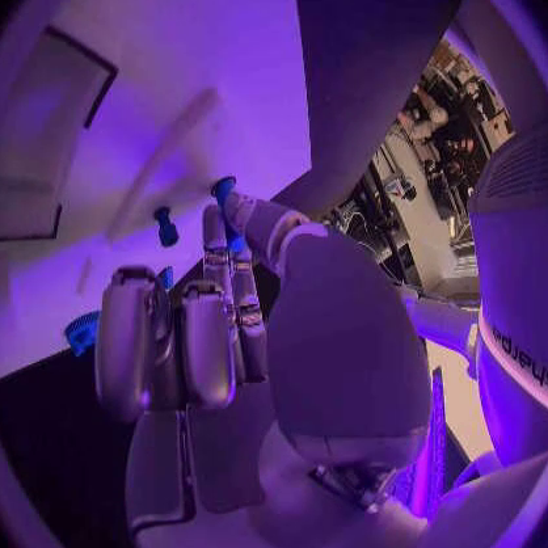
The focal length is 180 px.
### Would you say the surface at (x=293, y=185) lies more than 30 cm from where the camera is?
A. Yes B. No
B

